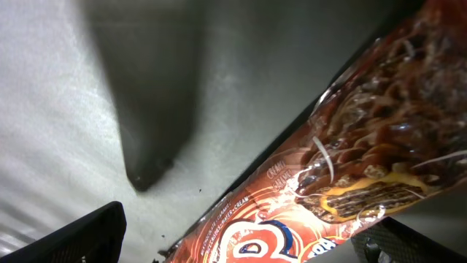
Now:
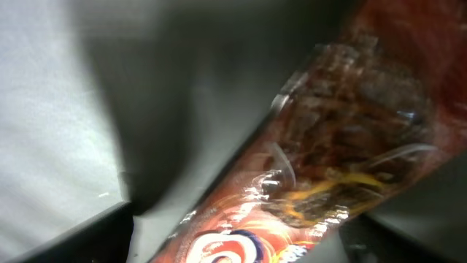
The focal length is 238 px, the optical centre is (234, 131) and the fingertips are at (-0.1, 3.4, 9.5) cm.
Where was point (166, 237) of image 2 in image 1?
[195, 220]
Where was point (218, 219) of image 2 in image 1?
[250, 208]
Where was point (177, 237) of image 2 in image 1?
[206, 222]
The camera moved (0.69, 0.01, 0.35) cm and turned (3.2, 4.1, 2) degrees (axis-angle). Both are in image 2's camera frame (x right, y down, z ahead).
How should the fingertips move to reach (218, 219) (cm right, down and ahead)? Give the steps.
In image 1: (250, 208)
Lens distortion: small
Without the rotation = (250, 208) rotated by (-3.2, -4.1, -2) degrees = (236, 222)
Parallax in x = 236 - 218 = 18 px
Pixels from centre = 236 - 234 = 2 px
Depth = (focal length × move right - pixels from centre × move ahead) / parallax = (238 × 0.69 - 2 × 0.35) / 18 = (164.22 - 0.7) / 18 = 163.52 / 18 = 9.1 cm
Right of the camera = (x - centre x) × depth / focal length = (218 - 234) × 9.1 / 238 = -0.6 cm
Down from the camera = (y - centre y) × depth / focal length = (219 - 131) × 9.1 / 238 = 3.4 cm
Offset = (right, down, depth) - fingertips = (-0.6, 3.4, 9.1) - (-0.1, 3.4, 9.5) = (-0.5, 0.0, -0.4) cm
Between the fingers? yes
